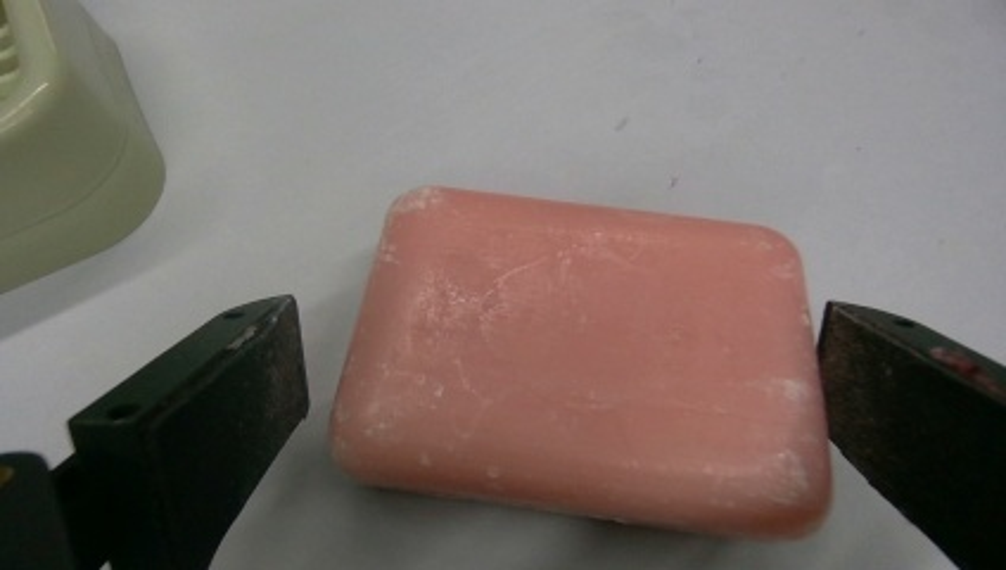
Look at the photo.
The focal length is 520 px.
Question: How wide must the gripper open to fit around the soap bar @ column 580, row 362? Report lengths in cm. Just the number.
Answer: 6.9

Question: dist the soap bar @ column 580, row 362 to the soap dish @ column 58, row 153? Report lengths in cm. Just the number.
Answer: 10.9

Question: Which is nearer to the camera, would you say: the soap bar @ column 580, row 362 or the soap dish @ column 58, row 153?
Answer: soap bar

